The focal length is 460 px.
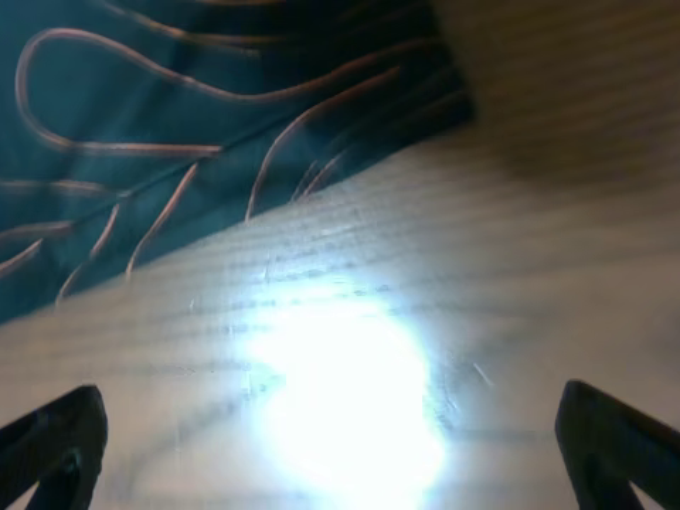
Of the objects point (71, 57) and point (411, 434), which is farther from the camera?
point (411, 434)

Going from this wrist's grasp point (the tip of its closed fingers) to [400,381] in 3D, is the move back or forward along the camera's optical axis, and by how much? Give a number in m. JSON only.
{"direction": "forward", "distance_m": 0.076}

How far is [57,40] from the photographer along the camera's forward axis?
0.146m

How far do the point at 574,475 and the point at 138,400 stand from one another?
157 mm

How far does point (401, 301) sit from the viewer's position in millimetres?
162

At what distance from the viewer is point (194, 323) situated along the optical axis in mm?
171

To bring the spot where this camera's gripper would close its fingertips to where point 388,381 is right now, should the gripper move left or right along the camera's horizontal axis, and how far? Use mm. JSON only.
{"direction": "right", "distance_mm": 21}

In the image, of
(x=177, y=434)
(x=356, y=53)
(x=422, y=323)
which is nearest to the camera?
(x=356, y=53)

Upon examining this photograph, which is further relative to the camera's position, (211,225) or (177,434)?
(177,434)

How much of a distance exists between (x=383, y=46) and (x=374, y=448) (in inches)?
5.73

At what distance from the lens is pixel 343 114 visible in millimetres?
146

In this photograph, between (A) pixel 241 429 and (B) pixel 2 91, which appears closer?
(B) pixel 2 91

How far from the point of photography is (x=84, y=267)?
6.60 inches

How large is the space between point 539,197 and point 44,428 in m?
0.143

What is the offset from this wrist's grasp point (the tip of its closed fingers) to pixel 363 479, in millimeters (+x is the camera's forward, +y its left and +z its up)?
(90, -12, -56)

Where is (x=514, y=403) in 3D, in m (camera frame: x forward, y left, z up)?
(0.170, -0.064, -0.054)

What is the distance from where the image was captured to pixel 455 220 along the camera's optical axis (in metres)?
0.153

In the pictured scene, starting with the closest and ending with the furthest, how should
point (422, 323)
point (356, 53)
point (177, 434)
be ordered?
1. point (356, 53)
2. point (422, 323)
3. point (177, 434)

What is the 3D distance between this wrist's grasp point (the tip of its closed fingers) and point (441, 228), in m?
0.082

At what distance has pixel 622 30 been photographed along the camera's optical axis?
0.134m

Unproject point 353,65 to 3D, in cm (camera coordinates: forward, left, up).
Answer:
(14.2, -0.4, 5.9)

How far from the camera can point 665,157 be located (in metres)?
0.143

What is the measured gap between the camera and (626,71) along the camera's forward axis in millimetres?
137

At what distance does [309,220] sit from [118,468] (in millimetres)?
138

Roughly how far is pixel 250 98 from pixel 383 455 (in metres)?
0.141

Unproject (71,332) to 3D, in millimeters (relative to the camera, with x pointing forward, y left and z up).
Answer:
(176, 105, -30)

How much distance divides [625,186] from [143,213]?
16.0cm
